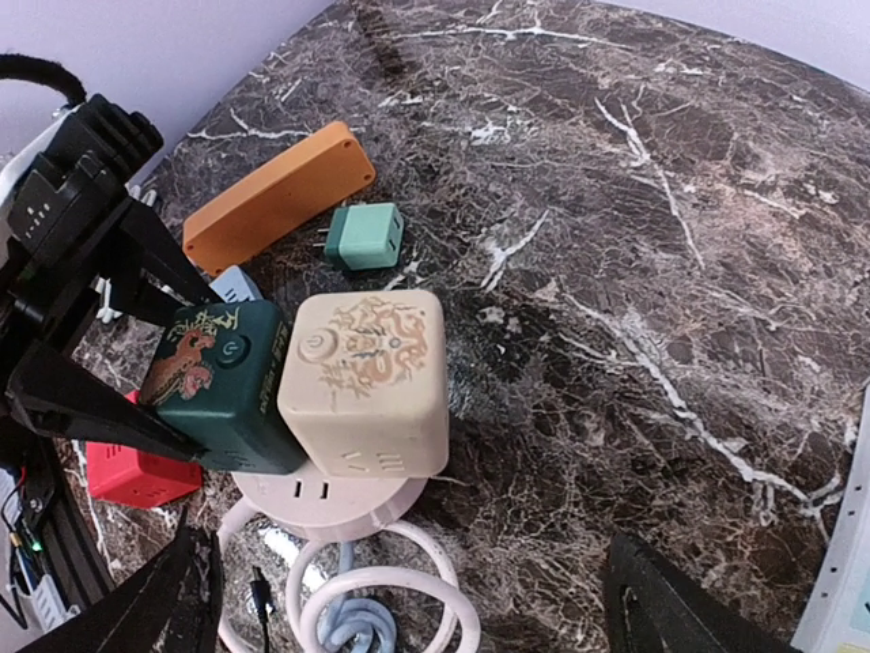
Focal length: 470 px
Write the position of the cream cube plug relative to the camera as x, y, z, in mm, using the axes x right, y up, z forward.
Answer: (-19, -18, 151)
The small green adapter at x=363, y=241's position minus the fingertip position, in camera axes x right, y up, z forward, units of mm: what is it?
Answer: (-38, 107, 201)
